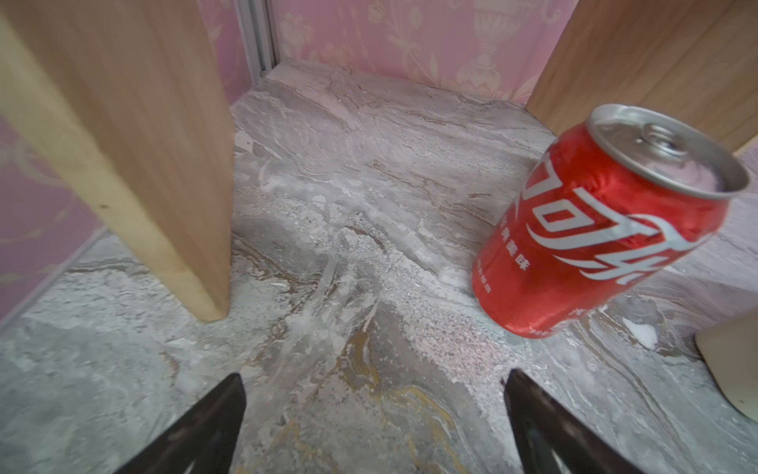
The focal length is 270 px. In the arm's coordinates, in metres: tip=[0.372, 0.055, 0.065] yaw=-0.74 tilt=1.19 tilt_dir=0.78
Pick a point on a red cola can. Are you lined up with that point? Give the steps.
Red cola can: pixel (625, 194)
Spot straight below the gripper: (362, 412)
Error right in the image ~ 0.081 m
Error up in the image ~ 0.046 m
Image right, in the arm's axes = (cos(yaw), sin(yaw)) = (cos(-0.74), sin(-0.74)) = (0.738, -0.674)
Image up, in the arm's axes = (-sin(yaw), cos(yaw)) = (0.674, 0.738)
Move = error right * image right + error up * image up = 0.081 * (0.738, -0.674) + 0.046 * (0.674, 0.738) = (0.091, -0.021) m
Target = tip + move = (0.372, 0.055) + (0.091, -0.021) = (0.463, 0.034) m
Distance to move = sqrt(0.091**2 + (-0.021)**2) = 0.093 m
Lined up (within 0.02 m)? 0.093 >= 0.02, so no
